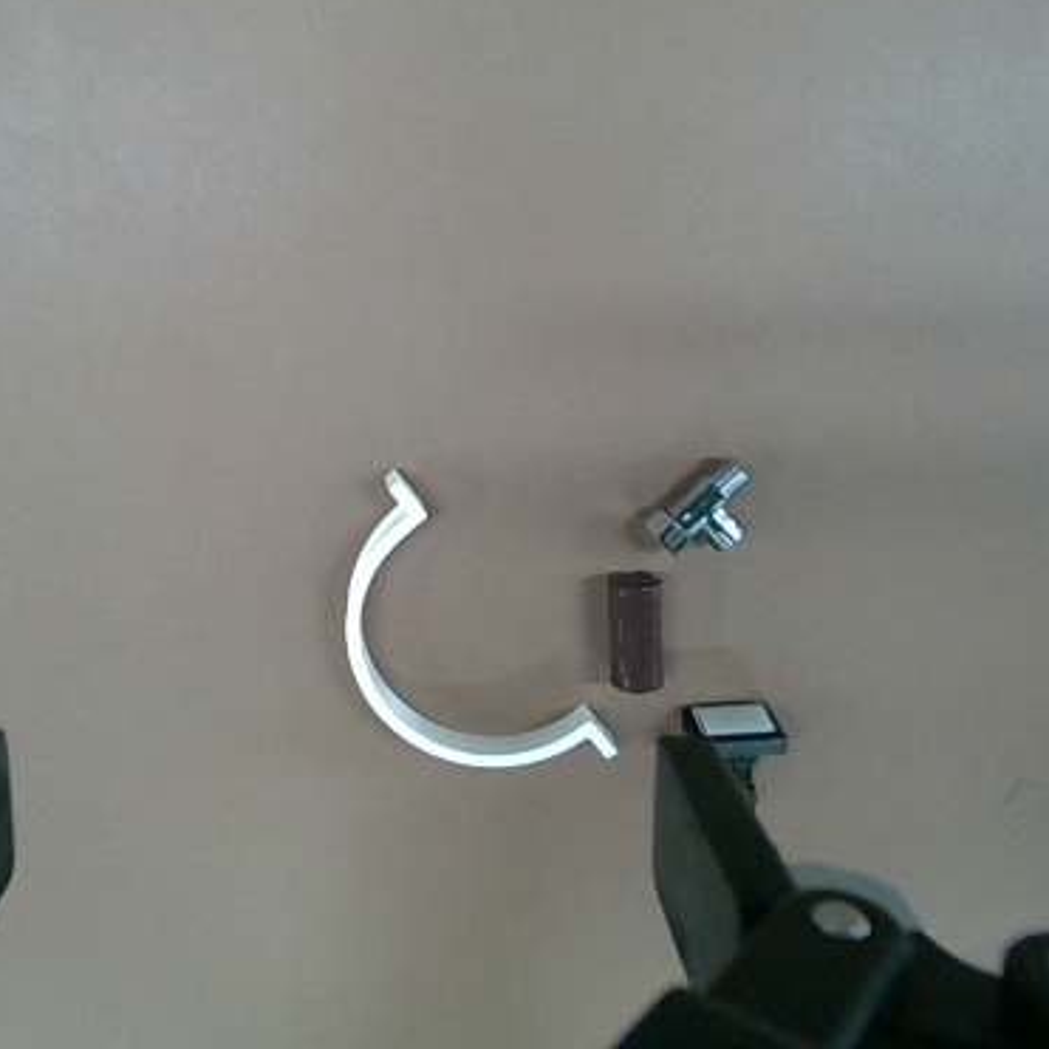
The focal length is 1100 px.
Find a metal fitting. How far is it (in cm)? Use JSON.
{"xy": [696, 513], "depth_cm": 58.9}
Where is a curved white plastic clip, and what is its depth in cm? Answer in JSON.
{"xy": [470, 750], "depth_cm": 60.9}
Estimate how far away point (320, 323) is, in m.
0.591
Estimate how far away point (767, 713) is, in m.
0.610
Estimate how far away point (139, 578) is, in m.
0.610
